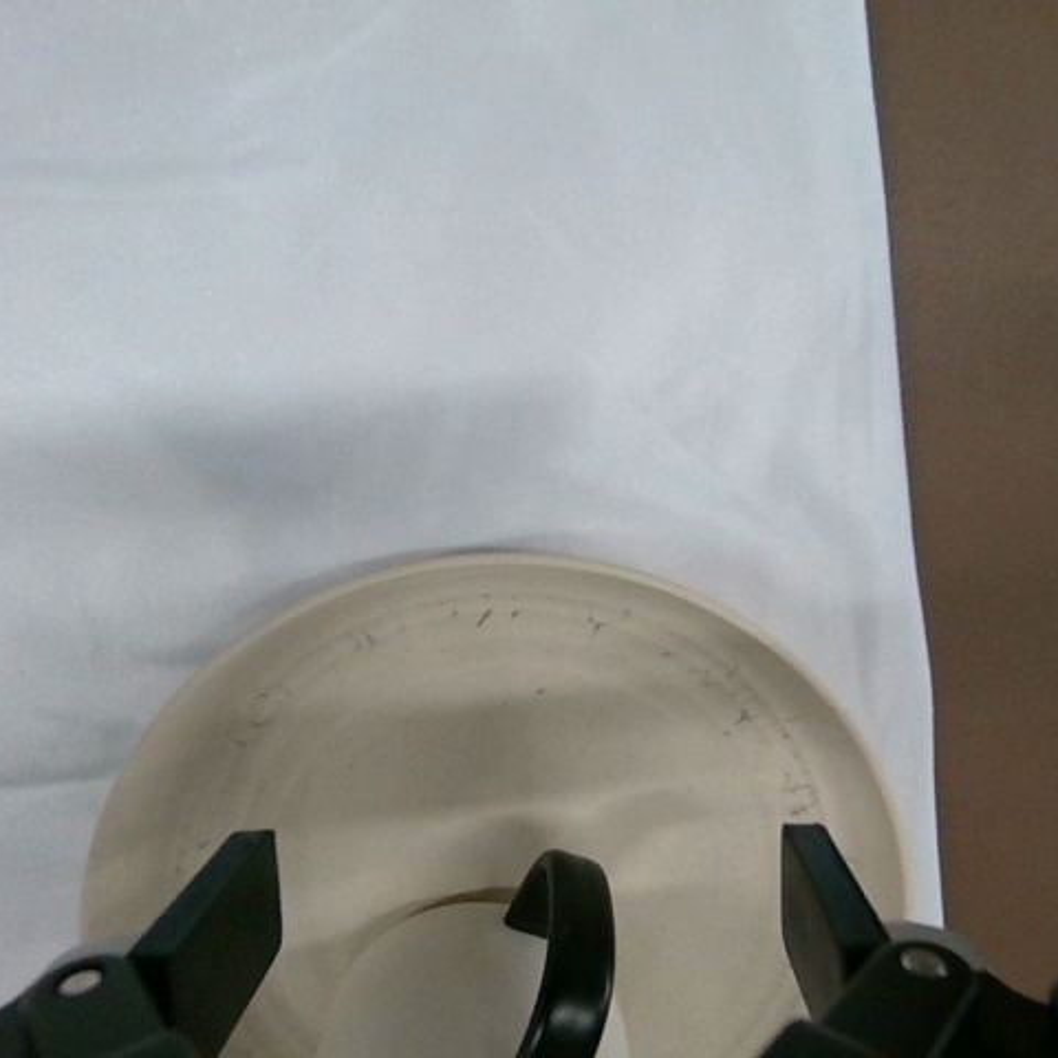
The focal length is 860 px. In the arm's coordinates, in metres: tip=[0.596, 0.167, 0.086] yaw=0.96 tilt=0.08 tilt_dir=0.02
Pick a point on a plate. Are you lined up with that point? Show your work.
Plate: at (441, 721)
Going straight down, the gripper lands at: (533, 689)
Error right in the picture ≈ -0.027 m
Error up in the picture ≈ -0.009 m
Picture right, in the arm's axes = (cos(yaw), sin(yaw)) = (cos(0.96), sin(0.96)) = (0.574, 0.819)
Picture up, in the arm's axes = (-sin(yaw), cos(yaw)) = (-0.819, 0.574)
Move = error right · picture right + error up · picture up = -0.027 · (0.574, 0.819) + (-0.009) · (-0.819, 0.574) = (-0.008, -0.027) m
Goal = tip + move = (0.596, 0.167) + (-0.008, -0.027) = (0.588, 0.140) m
Distance to move = √((-0.008)² + (-0.027)²) = 0.028 m
Lined up (within 0.02 m)? 0.028 ≥ 0.02, so no
